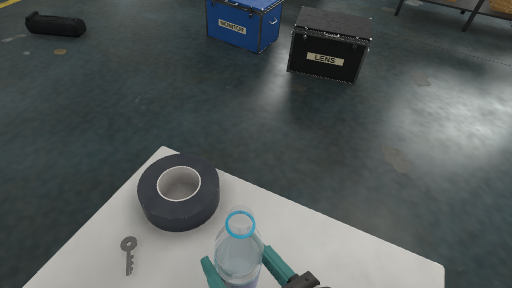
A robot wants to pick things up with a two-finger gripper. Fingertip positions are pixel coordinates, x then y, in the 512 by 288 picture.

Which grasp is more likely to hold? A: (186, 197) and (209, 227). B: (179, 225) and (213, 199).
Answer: A

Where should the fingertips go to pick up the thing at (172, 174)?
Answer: [[134, 203], [167, 195]]

